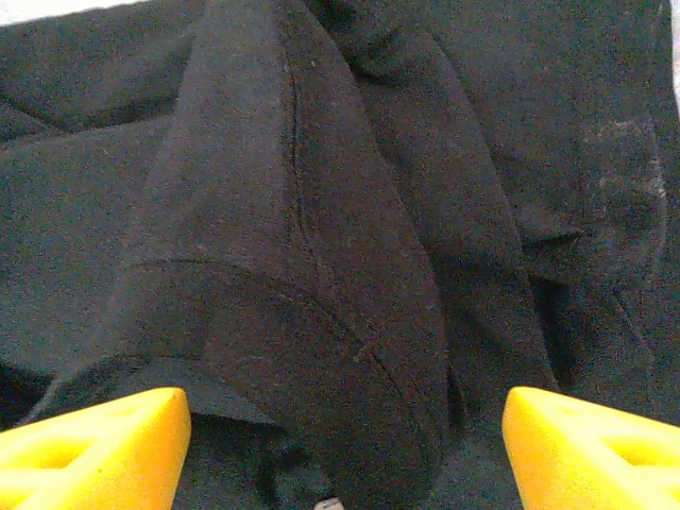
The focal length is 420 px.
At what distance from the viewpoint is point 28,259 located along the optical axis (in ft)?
0.497

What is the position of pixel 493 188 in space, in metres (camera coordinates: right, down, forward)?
(0.051, -0.021, 0.141)

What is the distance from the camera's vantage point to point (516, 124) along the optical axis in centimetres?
15.1

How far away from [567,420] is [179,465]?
0.079 metres

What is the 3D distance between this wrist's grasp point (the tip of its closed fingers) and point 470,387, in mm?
56

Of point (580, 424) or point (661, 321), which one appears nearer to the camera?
point (580, 424)

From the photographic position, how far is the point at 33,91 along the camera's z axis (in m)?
0.196

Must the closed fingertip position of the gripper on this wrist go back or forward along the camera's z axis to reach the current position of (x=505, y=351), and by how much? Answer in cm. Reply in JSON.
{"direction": "forward", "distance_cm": 4.0}

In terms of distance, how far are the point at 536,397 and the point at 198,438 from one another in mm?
111

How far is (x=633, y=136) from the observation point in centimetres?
13.9

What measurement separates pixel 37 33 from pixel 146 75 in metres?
0.068

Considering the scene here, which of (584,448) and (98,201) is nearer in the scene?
(584,448)

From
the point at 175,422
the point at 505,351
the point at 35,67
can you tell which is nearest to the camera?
the point at 175,422

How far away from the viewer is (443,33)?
15.9 cm

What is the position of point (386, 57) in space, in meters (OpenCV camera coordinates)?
(0.016, -0.073, 0.155)

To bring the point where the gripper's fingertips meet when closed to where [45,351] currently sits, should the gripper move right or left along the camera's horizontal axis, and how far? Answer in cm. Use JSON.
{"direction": "left", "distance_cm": 10.6}

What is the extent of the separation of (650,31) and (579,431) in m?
0.145

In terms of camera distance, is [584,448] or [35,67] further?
[35,67]

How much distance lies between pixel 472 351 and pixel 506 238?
0.038 m

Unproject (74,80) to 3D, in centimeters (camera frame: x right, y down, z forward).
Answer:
(-12.6, -8.0, 19.3)

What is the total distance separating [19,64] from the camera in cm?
19.9

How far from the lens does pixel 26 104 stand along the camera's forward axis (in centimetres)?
19.6

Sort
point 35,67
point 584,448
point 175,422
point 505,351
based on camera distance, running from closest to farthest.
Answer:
point 584,448
point 175,422
point 505,351
point 35,67

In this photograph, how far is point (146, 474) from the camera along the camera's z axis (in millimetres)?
76

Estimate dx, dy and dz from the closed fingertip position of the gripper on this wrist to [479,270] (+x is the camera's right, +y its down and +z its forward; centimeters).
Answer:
(4.4, -2.9, 4.4)

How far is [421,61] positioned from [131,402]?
0.143 meters

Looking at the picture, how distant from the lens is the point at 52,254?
5.92 inches
